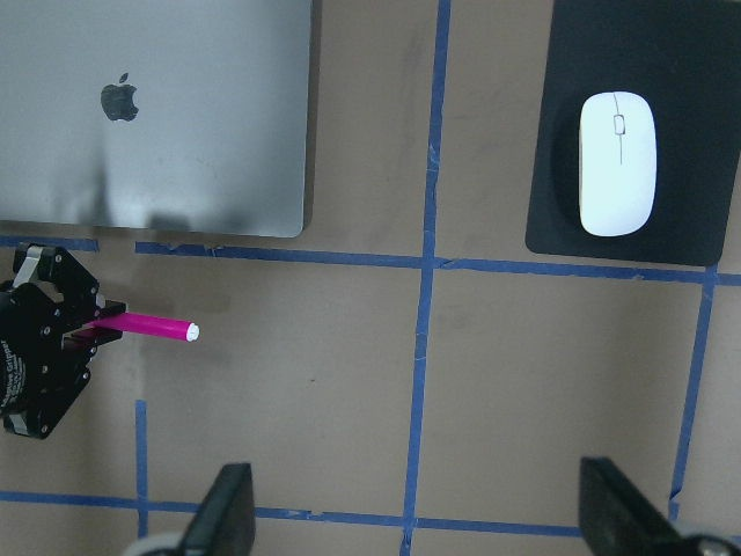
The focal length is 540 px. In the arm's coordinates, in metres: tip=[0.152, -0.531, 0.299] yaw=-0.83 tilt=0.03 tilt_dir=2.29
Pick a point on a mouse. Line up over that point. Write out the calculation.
Mouse: at (616, 122)
Where the gripper would land: (400, 312)
Gap right in the image ≈ 0.168 m
Gap up in the image ≈ 0.153 m
Image right, in the arm's axes = (cos(yaw), sin(yaw)) = (cos(-0.83), sin(-0.83)) = (0.675, -0.738)
Image up, in the arm's axes = (-sin(yaw), cos(yaw)) = (0.738, 0.675)
Move = gap right · image right + gap up · image up = 0.168 · (0.675, -0.738) + 0.153 · (0.738, 0.675) = (0.226, -0.021) m
New position = tip + move = (0.152, -0.531) + (0.226, -0.021) = (0.378, -0.552) m
Length of the move = √(0.226² + (-0.021)²) = 0.227 m
Lined up before the move (within 0.02 m)? 0.227 ≥ 0.02, so no
